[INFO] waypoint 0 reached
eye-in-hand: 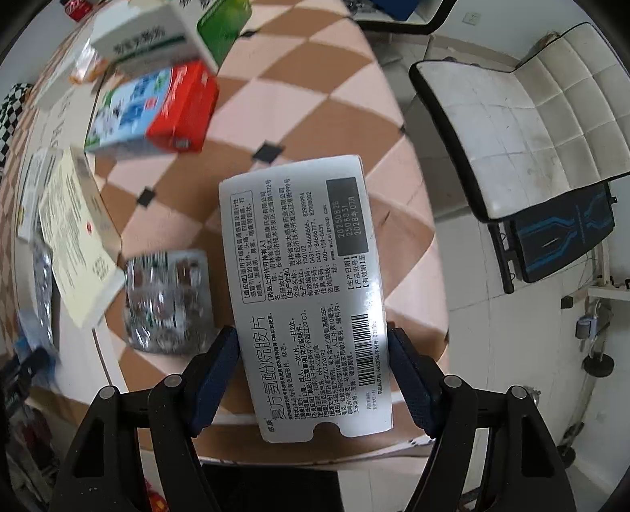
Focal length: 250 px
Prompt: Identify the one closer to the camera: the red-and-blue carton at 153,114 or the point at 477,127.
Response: red-and-blue carton at 153,114

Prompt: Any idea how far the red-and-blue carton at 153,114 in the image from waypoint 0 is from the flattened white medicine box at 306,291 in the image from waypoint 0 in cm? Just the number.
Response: 12.1

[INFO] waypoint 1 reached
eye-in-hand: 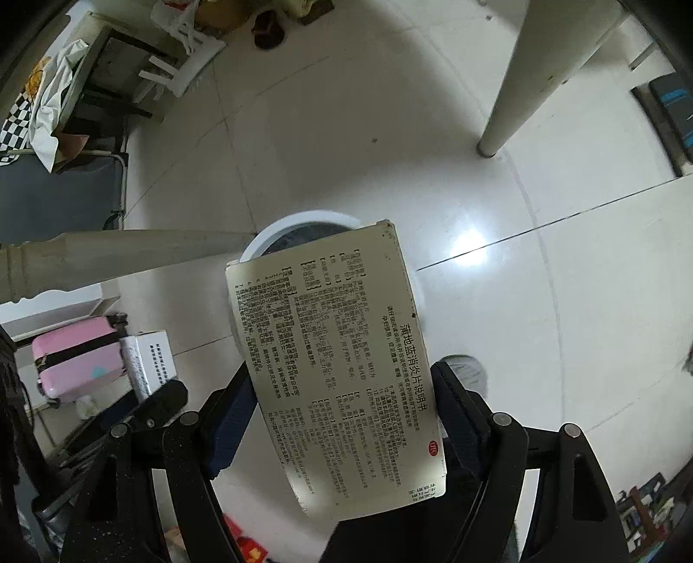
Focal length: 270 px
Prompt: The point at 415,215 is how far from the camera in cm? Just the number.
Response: 45.4

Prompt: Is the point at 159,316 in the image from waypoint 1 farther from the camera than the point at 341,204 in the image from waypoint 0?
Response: Yes.

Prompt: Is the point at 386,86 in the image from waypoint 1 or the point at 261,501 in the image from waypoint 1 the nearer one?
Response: point at 386,86 in the image from waypoint 1

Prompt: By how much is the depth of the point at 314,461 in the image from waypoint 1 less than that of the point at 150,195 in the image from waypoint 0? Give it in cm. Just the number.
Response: 2.7

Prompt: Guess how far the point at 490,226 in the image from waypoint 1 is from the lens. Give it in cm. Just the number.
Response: 41.7

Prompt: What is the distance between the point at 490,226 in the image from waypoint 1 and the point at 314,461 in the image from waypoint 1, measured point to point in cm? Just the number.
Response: 46.4

